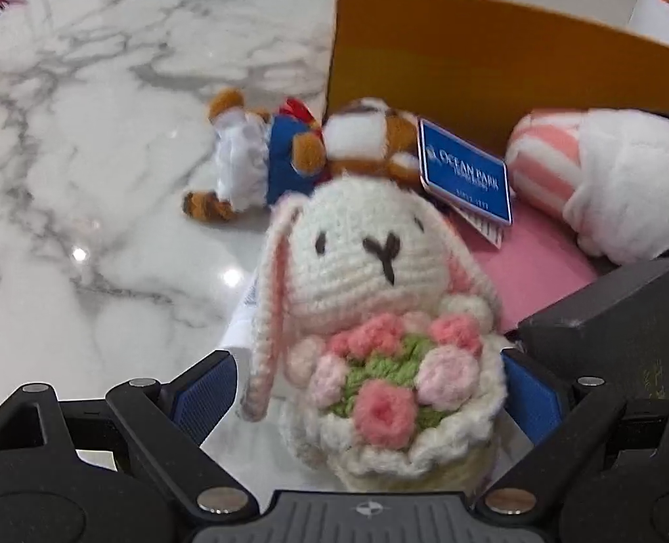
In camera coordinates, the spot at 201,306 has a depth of twenty-two centimetres.
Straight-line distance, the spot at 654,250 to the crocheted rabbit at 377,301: fourteen centimetres.
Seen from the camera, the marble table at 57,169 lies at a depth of twenty-seven centimetres.
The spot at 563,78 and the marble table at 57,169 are thirty centimetres apart.
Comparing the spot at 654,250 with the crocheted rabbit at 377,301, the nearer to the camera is the crocheted rabbit at 377,301.
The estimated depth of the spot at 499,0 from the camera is twenty centimetres.
